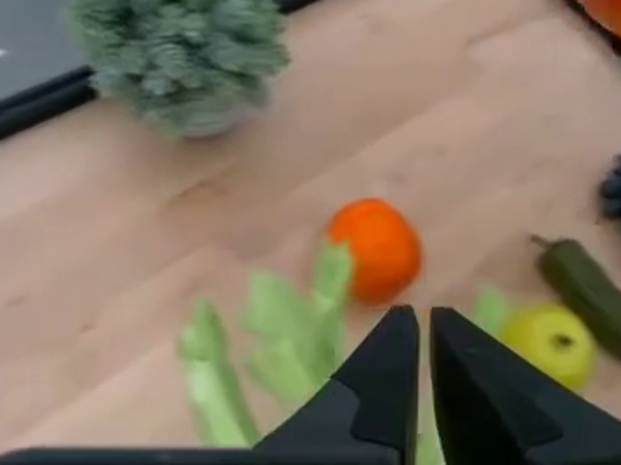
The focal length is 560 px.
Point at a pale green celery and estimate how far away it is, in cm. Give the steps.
Location: (229, 429)
Edges: (189, 386), (233, 371)
Size in pixels = √((233 - 189)² + (386 - 371)²) = 46 px
Physical size ≈ 1.8 cm
Depth = focal length × physical size / size in pixels = 560 × 1.8 / 46 = 21.9 cm
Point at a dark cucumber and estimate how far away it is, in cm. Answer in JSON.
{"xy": [573, 273], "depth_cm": 44.6}
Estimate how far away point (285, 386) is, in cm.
20.1
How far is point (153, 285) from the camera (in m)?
0.41
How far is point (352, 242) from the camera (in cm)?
38.2
